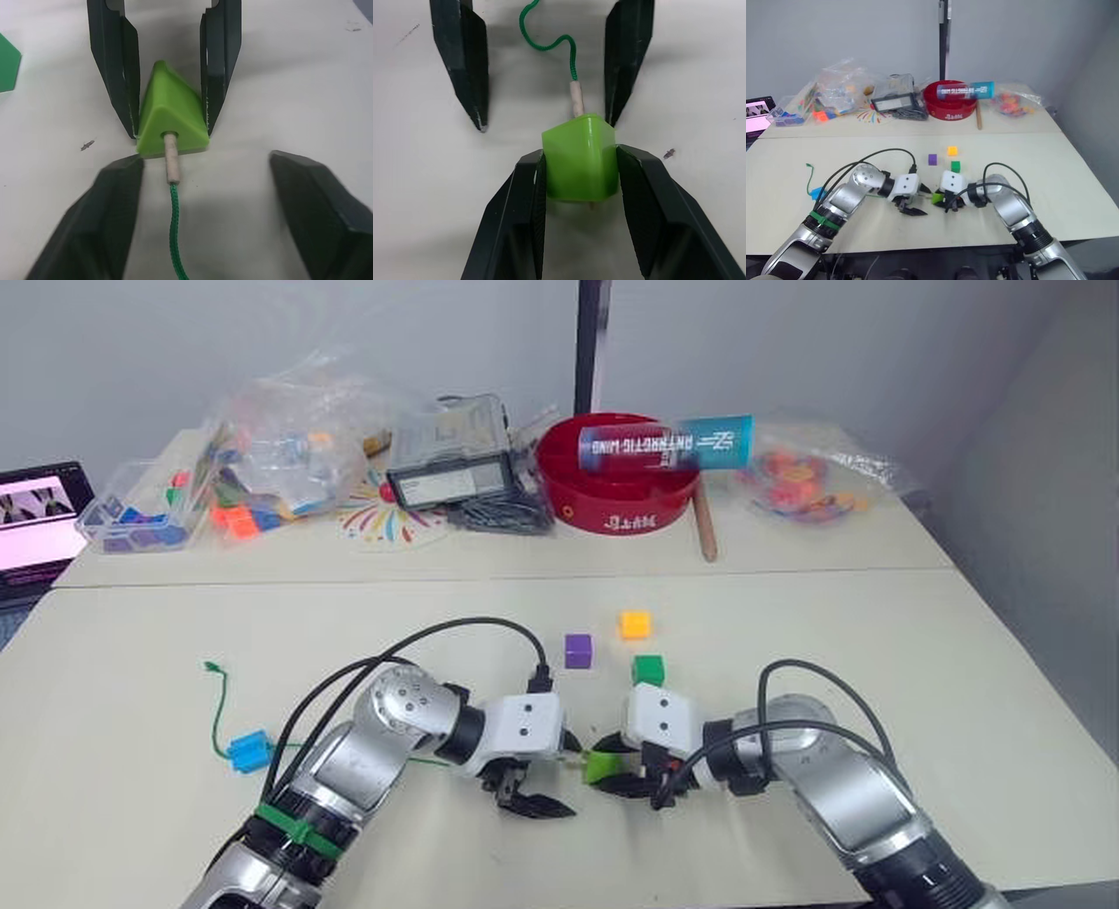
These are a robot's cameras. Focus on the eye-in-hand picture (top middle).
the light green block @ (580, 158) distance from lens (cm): 8.2
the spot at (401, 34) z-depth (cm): 13.3
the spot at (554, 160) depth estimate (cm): 9.1
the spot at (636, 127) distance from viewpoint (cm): 11.2
